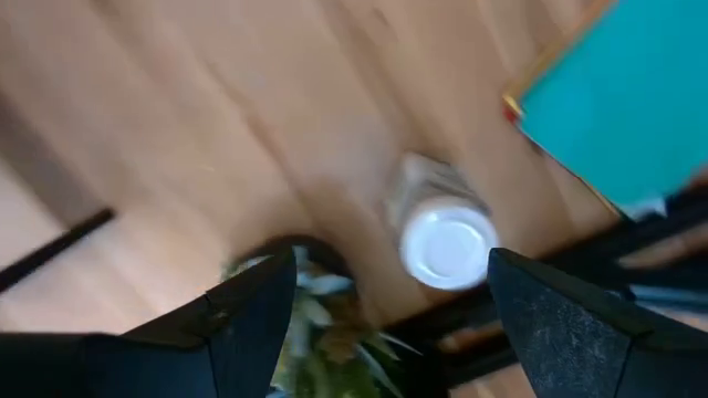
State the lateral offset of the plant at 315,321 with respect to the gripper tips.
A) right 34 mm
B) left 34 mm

B)

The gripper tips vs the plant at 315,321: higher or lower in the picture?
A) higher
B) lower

A)

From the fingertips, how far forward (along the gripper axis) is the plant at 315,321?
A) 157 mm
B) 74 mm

B)

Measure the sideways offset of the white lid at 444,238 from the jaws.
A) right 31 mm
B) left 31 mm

A)

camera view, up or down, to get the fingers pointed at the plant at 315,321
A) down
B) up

A)

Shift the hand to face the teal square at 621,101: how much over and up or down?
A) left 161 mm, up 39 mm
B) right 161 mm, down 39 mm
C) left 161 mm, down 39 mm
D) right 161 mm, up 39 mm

D)

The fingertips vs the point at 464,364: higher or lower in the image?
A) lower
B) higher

B)

